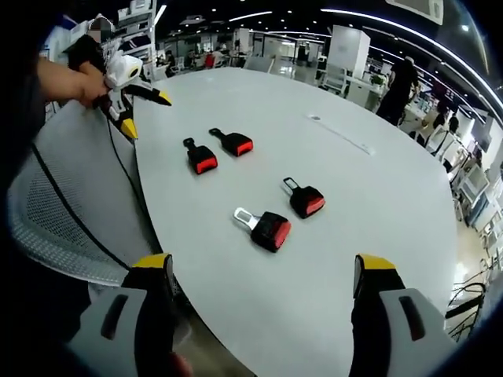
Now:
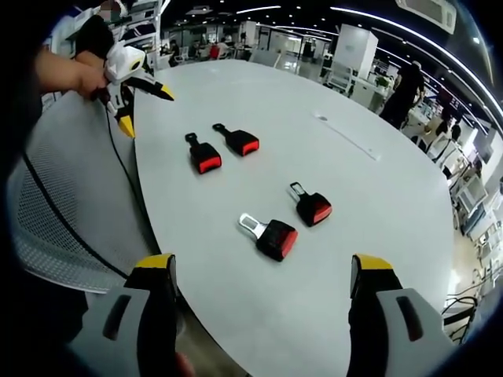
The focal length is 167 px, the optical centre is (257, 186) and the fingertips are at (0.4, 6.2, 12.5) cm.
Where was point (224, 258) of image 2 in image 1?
[220, 250]
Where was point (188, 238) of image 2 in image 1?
[186, 234]
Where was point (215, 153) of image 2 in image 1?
[211, 155]
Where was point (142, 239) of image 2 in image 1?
[144, 237]
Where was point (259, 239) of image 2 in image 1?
[253, 230]
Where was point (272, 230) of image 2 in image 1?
[265, 222]
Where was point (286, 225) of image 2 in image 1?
[279, 216]
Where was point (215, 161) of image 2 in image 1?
[211, 162]
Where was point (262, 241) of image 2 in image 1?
[256, 233]
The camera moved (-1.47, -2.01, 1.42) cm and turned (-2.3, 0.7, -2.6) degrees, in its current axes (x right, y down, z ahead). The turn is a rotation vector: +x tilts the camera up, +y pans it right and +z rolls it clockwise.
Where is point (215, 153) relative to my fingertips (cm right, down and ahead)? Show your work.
In image 1: (211, 155)
Lens distortion: small
Without the rotation = (211, 155) rotated by (2.3, -0.7, 2.6) degrees = (210, 146)
Shift in y = 146 - 153 = -7 px, too small to triangulate
Estimated depth ≈ 33.8 cm
Right of the camera ≈ -8.7 cm
Down from the camera ≈ -7.0 cm
From the fingertips = (right, down, depth) - fingertips = (-8.7, -7.0, 33.8) - (0.4, 6.2, 12.5) = (-9.1, -13.2, 21.3) cm
Between the fingers? no
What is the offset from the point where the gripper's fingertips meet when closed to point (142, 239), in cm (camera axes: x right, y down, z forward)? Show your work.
In image 1: (144, 237)
Lens distortion: too large to triangulate
Estimated depth ≈ 22.2 cm
Right of the camera ≈ -19.3 cm
Down from the camera ≈ 8.8 cm
From the fingertips = (right, down, depth) - fingertips = (-19.3, 8.8, 22.2) - (0.4, 6.2, 12.5) = (-19.7, 2.6, 9.7) cm
Between the fingers? no
